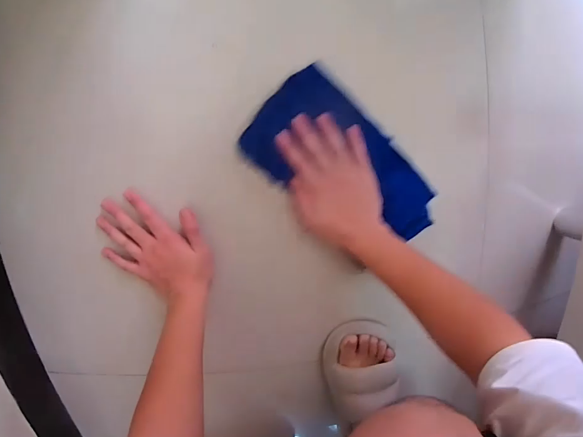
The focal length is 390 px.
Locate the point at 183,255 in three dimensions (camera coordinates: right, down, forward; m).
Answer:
(-0.143, 0.051, 0.496)

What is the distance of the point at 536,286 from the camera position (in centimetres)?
65.8

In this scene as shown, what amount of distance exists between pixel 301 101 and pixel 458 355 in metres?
0.37

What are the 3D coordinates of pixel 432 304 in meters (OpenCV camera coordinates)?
(0.161, 0.101, 0.416)

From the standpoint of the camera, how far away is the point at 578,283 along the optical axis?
1.413 ft

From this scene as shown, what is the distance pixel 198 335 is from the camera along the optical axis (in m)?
0.47

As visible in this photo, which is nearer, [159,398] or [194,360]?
[159,398]

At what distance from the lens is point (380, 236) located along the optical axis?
0.48 meters

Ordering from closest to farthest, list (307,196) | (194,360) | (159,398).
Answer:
(159,398)
(194,360)
(307,196)

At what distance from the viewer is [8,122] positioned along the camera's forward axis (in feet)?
1.47

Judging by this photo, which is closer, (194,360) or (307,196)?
(194,360)

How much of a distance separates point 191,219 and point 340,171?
20.6 centimetres

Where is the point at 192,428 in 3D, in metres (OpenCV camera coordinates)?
(-0.108, 0.237, 0.375)

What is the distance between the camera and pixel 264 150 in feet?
1.62

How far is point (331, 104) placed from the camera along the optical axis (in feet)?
1.59

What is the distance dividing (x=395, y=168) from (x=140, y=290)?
0.41 metres

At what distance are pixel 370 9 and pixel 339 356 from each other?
1.708 feet

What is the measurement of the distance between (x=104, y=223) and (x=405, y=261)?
0.41 m

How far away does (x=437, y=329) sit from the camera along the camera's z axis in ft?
1.35

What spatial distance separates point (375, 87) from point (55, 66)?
1.485 ft

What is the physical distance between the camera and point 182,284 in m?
0.49

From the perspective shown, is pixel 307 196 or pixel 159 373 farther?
pixel 307 196

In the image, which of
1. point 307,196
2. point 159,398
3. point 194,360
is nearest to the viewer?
point 159,398
